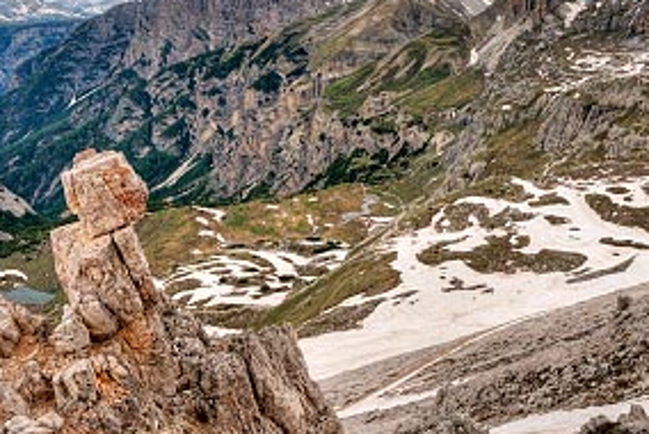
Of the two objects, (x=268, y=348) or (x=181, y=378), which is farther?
(x=268, y=348)

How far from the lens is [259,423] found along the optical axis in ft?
129

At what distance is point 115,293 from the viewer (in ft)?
129

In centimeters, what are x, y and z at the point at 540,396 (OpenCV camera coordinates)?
(1615, 1307, 5178)

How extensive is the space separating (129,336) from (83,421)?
553 cm

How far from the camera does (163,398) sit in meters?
37.0

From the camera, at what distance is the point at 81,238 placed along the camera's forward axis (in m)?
42.0

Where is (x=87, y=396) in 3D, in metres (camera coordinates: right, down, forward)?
(-10.18, 7.82, 34.93)

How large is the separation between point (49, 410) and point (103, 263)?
7371mm

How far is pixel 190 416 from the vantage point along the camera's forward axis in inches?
1453

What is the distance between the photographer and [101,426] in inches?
1346

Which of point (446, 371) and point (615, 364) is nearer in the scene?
point (615, 364)

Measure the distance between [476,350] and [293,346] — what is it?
123ft

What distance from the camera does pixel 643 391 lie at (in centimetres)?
4406

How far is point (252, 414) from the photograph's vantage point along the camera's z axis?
39235 mm

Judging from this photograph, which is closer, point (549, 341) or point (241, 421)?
point (241, 421)

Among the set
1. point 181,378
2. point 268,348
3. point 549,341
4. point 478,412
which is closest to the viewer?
point 181,378

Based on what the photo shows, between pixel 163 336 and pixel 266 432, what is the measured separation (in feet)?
24.2

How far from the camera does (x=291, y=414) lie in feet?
138

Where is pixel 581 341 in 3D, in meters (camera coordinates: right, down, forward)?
(22.54, 10.75, 60.01)

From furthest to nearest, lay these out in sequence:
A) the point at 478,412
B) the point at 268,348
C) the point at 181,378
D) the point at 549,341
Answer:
the point at 549,341 → the point at 478,412 → the point at 268,348 → the point at 181,378

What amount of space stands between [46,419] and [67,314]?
684cm

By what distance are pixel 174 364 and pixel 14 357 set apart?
8.05m
